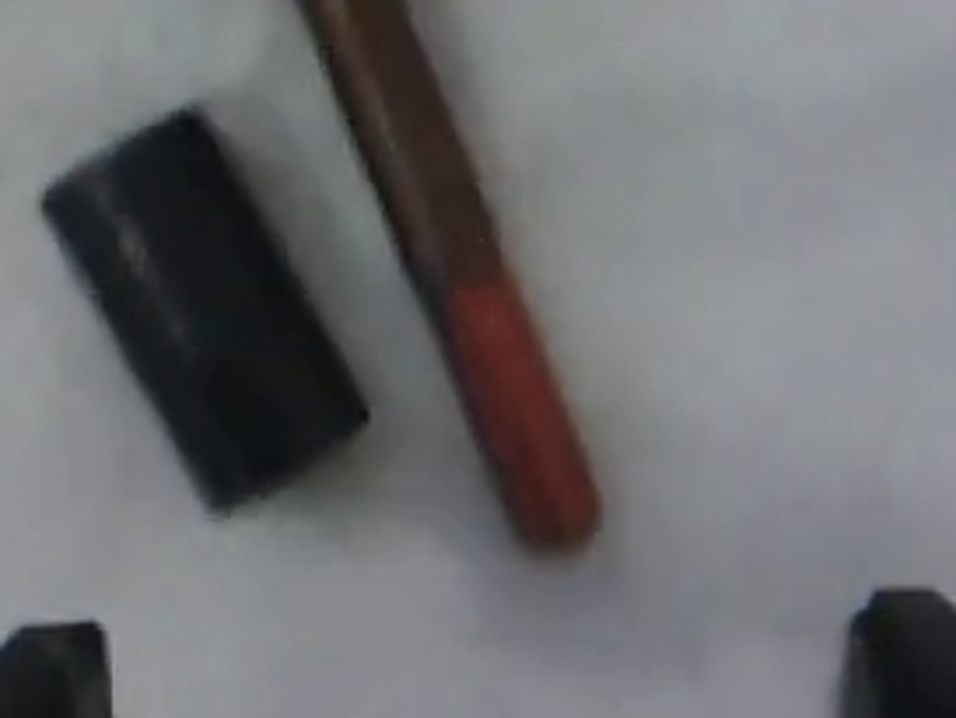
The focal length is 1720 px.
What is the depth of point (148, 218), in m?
0.153
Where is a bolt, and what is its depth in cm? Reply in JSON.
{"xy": [404, 155], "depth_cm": 16.1}
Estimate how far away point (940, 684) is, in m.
0.102
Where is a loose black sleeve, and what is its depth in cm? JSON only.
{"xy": [204, 309], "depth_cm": 15.3}
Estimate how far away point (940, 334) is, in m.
0.174
